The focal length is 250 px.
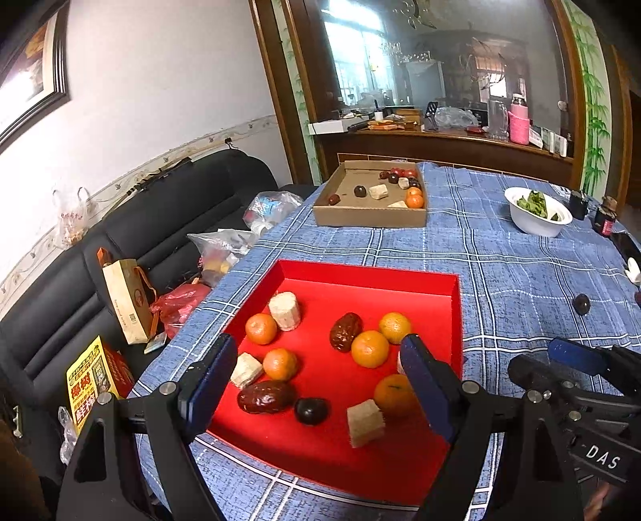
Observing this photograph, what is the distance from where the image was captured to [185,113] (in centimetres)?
100.8

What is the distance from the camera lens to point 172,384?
0.226 feet

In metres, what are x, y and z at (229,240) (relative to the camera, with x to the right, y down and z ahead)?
(-0.326, -0.106, 0.850)

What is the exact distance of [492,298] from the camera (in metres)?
0.245

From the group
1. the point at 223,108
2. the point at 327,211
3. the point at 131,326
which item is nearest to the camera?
the point at 327,211

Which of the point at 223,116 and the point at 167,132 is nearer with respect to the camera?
the point at 167,132

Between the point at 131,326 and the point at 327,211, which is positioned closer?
the point at 327,211

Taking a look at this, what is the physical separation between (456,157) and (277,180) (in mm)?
1155

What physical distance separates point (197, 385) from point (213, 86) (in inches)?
63.95

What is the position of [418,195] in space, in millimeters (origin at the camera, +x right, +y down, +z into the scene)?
(186, -140, 424)

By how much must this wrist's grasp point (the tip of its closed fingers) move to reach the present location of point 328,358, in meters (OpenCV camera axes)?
(0.009, 0.054, 0.105)

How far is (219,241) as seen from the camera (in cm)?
83.9

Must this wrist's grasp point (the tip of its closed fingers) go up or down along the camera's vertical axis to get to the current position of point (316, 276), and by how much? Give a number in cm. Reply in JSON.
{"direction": "up", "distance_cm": 2.6}

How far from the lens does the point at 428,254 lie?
0.338 meters

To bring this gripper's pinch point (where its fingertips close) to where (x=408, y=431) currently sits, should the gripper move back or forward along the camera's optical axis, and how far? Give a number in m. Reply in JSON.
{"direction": "forward", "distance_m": 0.030}

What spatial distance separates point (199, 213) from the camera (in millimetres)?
1017

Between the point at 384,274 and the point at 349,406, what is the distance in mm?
155

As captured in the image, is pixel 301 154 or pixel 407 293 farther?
pixel 301 154

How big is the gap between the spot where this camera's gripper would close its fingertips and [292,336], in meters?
0.144

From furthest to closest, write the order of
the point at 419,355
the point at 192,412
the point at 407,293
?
the point at 407,293, the point at 419,355, the point at 192,412

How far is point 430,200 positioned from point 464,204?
7.8 centimetres

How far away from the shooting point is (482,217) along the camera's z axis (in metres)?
0.391

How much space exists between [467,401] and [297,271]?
28.6 cm

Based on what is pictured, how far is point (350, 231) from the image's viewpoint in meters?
0.419

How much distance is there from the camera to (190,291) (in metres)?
0.713

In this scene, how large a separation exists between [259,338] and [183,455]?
0.210 m

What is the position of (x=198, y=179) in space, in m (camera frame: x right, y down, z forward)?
(-0.576, -0.427, 1.013)
